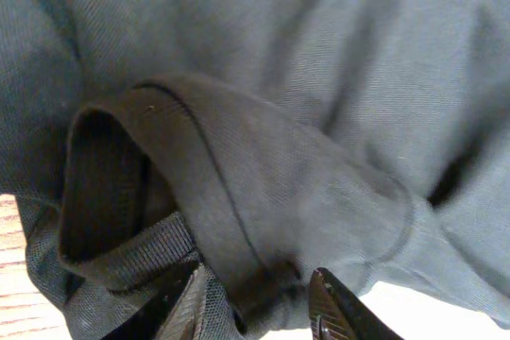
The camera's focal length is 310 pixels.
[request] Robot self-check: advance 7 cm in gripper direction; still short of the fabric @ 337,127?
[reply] No
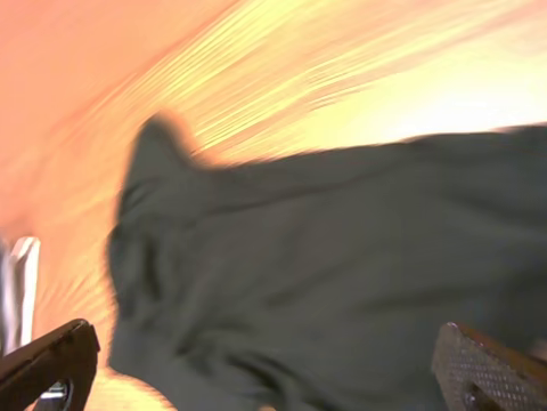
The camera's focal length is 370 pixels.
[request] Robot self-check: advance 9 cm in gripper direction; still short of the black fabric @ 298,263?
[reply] Yes
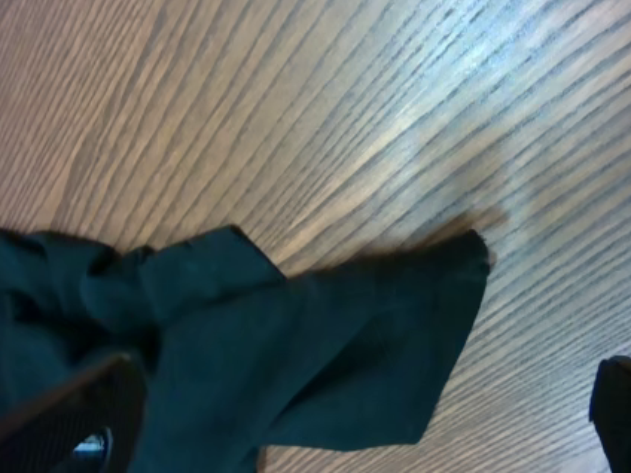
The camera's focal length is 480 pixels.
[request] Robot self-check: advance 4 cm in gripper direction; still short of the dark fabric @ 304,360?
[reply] Yes
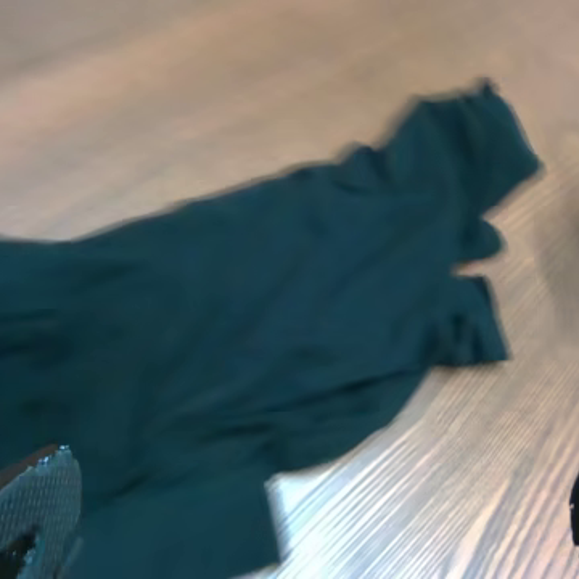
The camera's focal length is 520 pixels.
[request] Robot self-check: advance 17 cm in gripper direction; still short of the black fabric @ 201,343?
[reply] Yes
